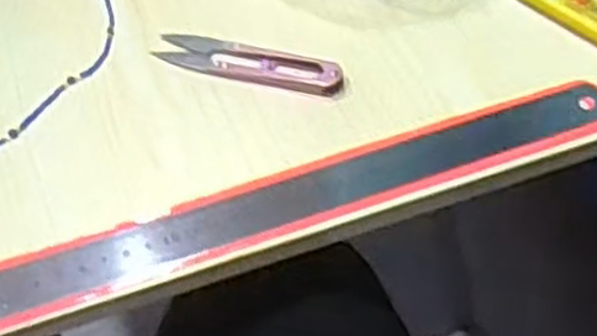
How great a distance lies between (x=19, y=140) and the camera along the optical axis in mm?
443

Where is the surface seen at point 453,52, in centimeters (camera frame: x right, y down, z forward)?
(8.1, -6.0, 47.1)

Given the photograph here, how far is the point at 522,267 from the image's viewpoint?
859 millimetres

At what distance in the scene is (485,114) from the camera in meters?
0.447

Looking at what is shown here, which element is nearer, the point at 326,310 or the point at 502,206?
the point at 326,310

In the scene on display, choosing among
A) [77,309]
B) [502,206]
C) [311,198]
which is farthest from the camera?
[502,206]

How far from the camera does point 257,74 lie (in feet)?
1.527

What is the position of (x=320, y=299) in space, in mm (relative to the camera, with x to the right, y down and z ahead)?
(11, 65, 447)

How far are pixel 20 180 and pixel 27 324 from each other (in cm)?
7.8

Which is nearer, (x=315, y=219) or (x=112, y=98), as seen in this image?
(x=315, y=219)

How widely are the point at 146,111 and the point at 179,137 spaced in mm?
26

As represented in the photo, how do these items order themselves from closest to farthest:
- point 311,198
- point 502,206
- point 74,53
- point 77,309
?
point 77,309 → point 311,198 → point 74,53 → point 502,206

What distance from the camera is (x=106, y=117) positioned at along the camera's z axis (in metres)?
0.453

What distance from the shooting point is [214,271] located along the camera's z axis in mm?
401

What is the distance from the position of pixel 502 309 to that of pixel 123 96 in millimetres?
514

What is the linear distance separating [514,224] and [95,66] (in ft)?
1.653

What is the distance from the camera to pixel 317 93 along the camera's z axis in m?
0.459

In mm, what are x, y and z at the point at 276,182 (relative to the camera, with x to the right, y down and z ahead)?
(-10, 7, 426)

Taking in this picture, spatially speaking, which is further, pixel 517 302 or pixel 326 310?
pixel 517 302

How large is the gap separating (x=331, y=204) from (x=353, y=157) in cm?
2.7

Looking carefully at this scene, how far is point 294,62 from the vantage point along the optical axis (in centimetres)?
46.4

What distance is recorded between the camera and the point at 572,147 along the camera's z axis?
1.420 feet

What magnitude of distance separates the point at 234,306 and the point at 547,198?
0.483 m
